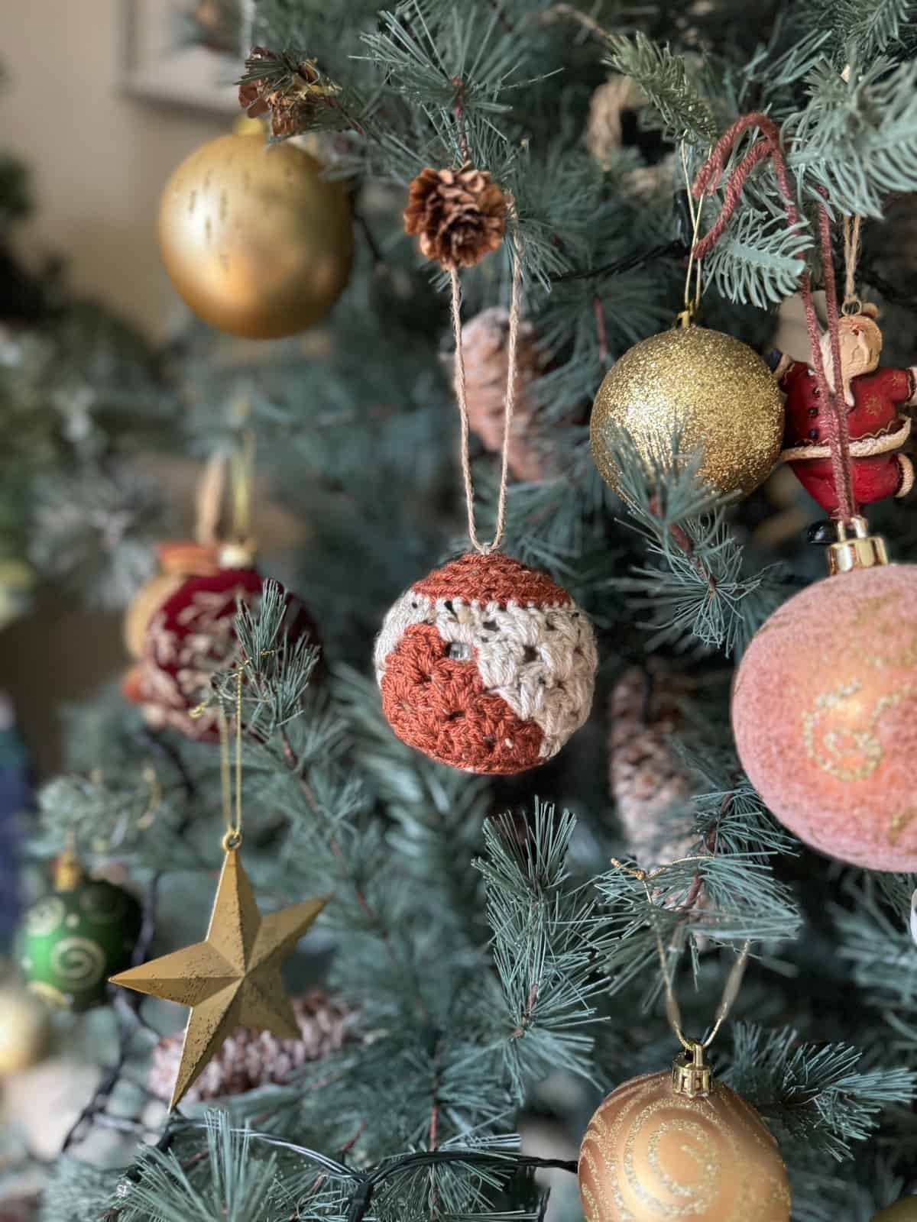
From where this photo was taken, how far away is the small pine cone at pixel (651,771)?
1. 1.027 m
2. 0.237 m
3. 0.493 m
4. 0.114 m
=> 3
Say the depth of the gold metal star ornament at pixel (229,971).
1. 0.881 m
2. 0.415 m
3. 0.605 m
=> 2
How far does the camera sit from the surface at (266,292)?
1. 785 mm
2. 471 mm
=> 2
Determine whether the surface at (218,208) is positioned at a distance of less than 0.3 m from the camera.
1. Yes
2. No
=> 2
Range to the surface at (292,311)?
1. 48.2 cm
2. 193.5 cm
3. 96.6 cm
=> 1
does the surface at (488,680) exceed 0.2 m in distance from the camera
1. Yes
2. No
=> 1
